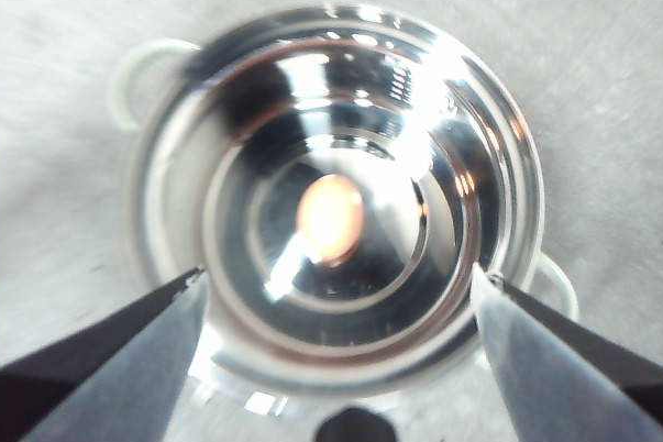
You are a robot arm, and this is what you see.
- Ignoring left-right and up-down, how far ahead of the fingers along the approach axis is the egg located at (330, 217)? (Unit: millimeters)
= 209
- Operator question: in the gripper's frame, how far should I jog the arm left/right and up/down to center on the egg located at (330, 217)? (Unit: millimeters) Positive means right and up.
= -13, -79
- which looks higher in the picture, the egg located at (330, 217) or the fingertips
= the egg located at (330, 217)
